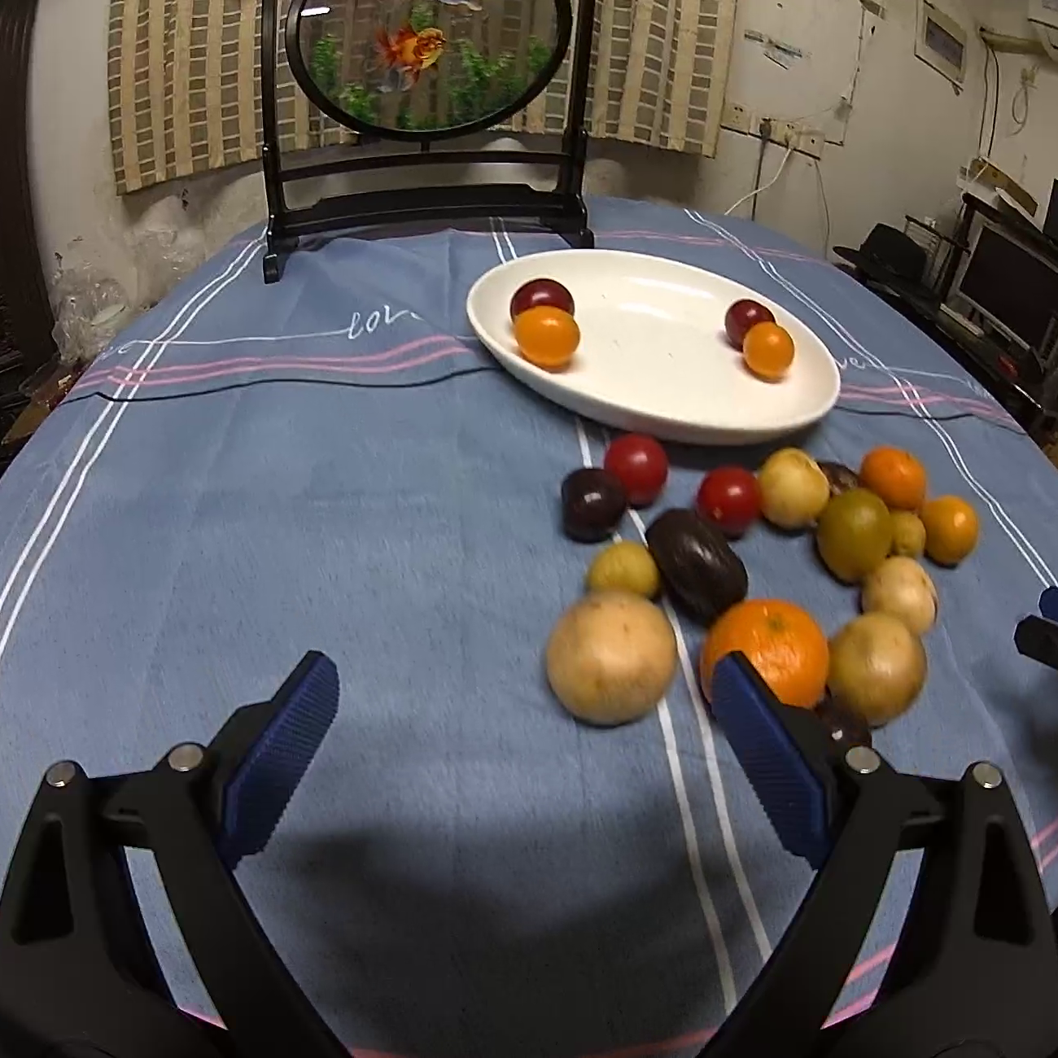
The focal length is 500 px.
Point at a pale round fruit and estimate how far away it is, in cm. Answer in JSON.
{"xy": [610, 652], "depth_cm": 14.4}
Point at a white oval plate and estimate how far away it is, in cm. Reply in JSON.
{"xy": [655, 365], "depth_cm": 31.0}
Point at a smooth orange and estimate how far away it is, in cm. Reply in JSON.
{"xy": [773, 633], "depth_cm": 14.1}
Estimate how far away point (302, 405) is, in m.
0.263
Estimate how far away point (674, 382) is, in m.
0.298
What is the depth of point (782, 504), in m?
0.209
